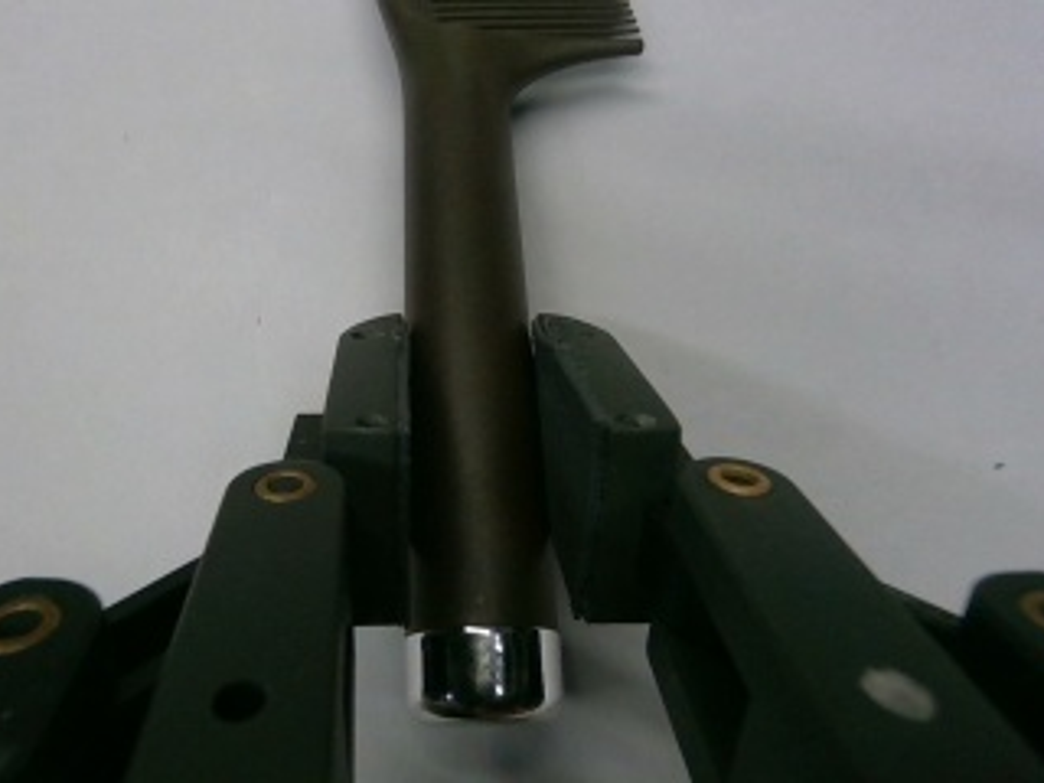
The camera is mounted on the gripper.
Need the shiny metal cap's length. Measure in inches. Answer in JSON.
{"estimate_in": 0.6}
